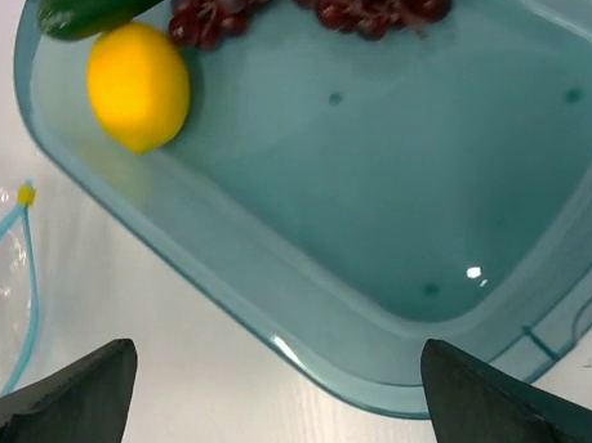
Would swinging the camera right bring the cucumber closer to the middle of the image? -> no
Would cropping away the left half of the photo leave the cucumber in it? -> no
Would a small leftward shift of the gripper, as seen by the wrist camera, take it away from or toward the lemon? -> toward
